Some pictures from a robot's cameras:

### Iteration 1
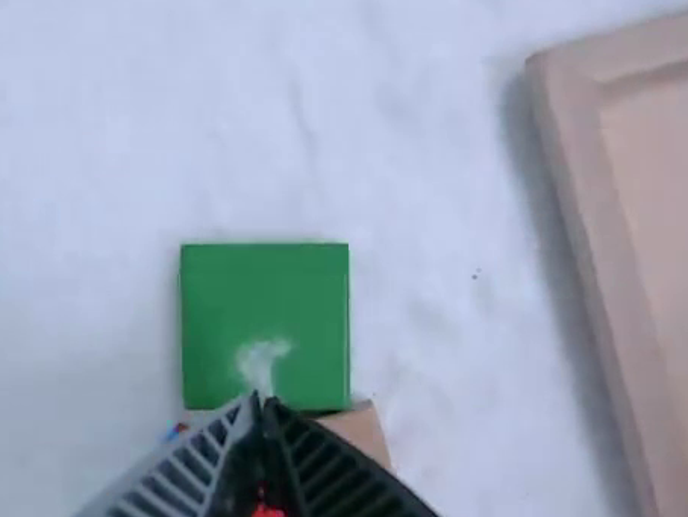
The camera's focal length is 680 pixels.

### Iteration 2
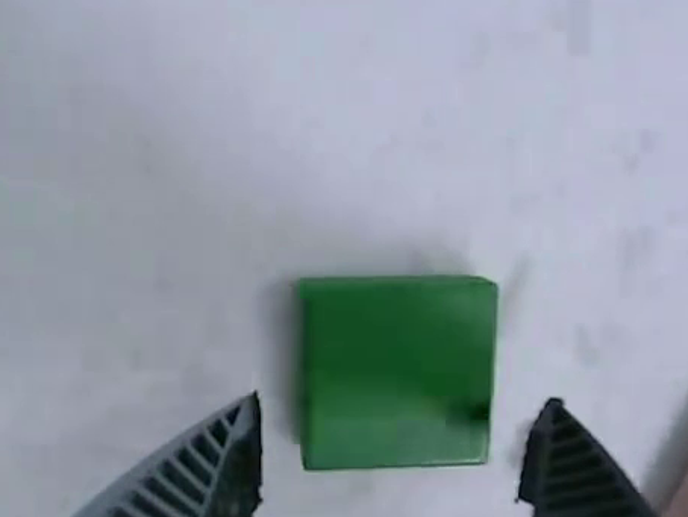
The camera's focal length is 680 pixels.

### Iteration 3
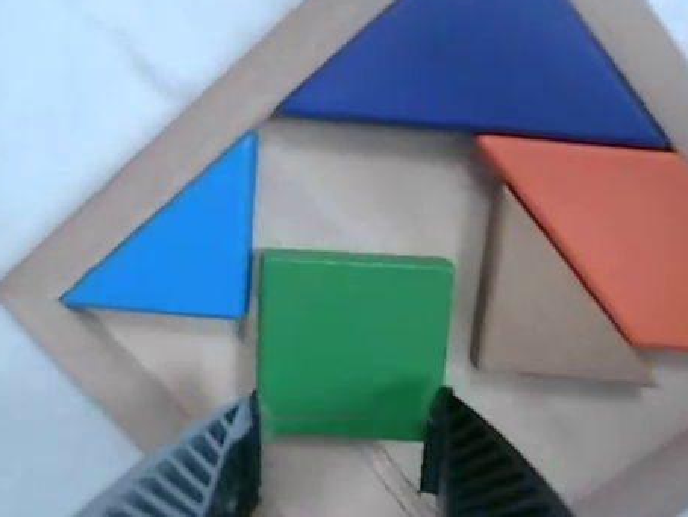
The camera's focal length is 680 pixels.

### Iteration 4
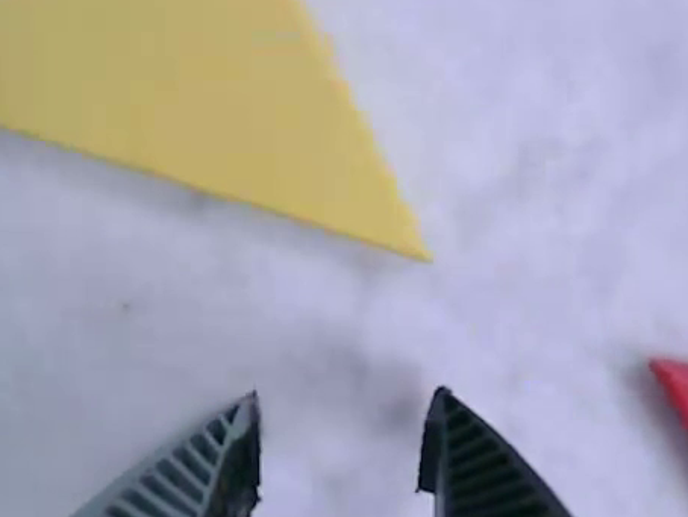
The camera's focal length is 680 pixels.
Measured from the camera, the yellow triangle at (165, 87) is 11.3 centimetres away.
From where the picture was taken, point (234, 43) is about 11.2 centimetres away.
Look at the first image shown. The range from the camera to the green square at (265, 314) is 14.1 centimetres.
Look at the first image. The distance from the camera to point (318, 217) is 14.9 centimetres.
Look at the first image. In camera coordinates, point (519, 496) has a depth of 15.0 centimetres.
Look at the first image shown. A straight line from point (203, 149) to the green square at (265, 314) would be 3.9 centimetres long.
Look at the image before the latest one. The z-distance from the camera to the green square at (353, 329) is 12.6 centimetres.
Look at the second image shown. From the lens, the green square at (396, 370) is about 12.4 centimetres away.
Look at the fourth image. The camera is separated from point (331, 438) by 12.9 centimetres.
